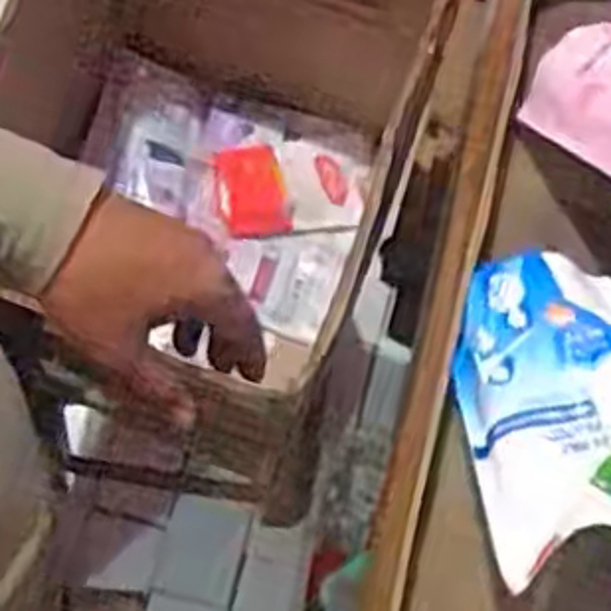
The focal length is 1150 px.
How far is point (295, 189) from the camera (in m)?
1.023
